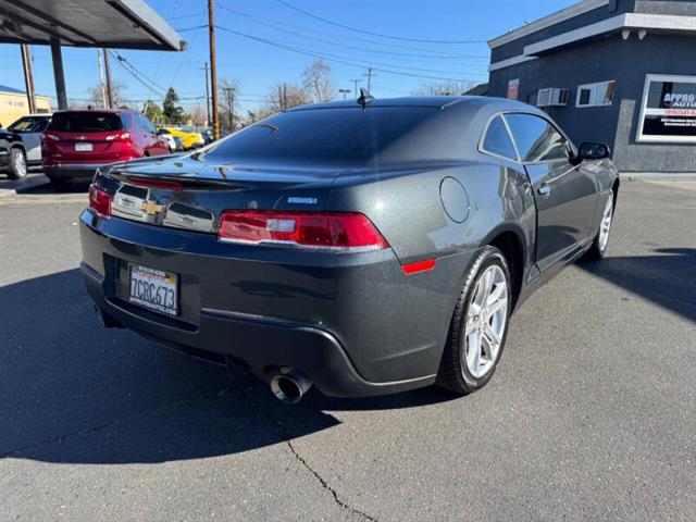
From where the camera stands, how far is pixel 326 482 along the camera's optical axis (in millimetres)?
2139

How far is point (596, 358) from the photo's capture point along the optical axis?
322cm

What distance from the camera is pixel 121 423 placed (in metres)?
2.52

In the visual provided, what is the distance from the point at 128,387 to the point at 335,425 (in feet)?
3.86

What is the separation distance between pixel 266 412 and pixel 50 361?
146cm

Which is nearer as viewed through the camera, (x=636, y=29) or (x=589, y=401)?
(x=589, y=401)

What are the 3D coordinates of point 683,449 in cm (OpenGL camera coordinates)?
(149, -84, -232)

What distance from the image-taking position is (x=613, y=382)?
115 inches

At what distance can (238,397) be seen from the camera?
278 cm

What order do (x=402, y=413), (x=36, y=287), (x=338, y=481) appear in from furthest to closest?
1. (x=36, y=287)
2. (x=402, y=413)
3. (x=338, y=481)

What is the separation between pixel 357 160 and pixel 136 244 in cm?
108

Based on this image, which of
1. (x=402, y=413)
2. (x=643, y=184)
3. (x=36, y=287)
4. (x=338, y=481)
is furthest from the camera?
(x=643, y=184)

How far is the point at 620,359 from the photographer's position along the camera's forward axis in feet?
10.6

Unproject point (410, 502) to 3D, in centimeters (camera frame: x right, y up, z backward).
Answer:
(24, -93, -202)

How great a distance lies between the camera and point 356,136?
2820 millimetres

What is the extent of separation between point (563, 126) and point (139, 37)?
46.4 ft

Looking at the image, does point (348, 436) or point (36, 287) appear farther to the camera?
point (36, 287)

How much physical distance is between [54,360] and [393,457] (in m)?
2.15

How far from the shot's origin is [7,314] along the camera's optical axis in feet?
12.6

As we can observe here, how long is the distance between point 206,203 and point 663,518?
2117 millimetres

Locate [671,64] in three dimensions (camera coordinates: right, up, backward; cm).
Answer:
(927, 562, -1498)

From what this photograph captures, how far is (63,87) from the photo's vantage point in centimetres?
1587

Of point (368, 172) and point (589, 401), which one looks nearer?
point (368, 172)
